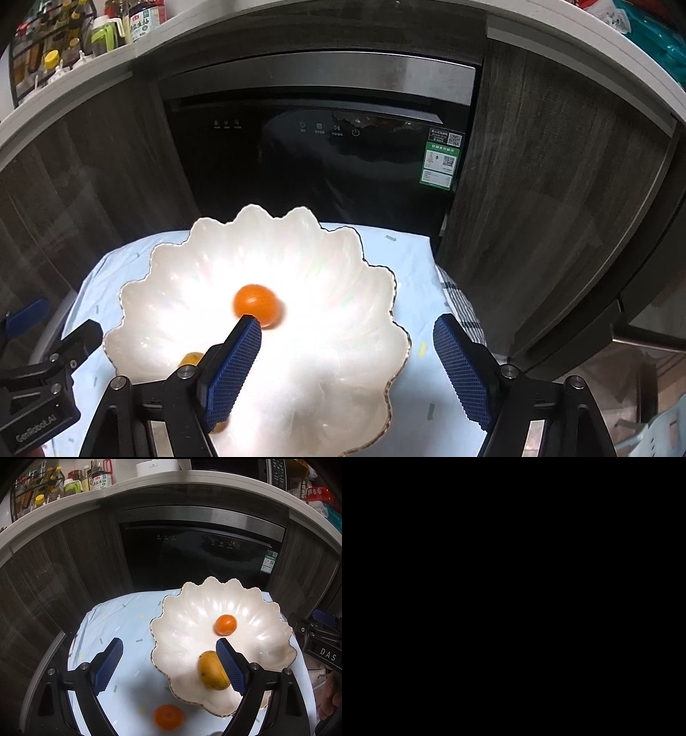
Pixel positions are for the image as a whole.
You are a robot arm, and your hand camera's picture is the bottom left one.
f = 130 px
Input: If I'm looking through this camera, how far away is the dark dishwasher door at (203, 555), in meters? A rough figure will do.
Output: Approximately 0.41 meters
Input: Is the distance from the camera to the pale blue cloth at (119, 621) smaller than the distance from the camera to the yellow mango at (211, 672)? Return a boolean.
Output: False
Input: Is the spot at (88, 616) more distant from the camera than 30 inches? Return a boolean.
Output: False
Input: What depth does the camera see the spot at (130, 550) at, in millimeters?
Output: Approximately 505 millimeters
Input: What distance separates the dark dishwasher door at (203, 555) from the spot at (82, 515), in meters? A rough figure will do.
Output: Approximately 0.44 meters
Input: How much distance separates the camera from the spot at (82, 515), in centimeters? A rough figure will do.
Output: Approximately 30 centimeters
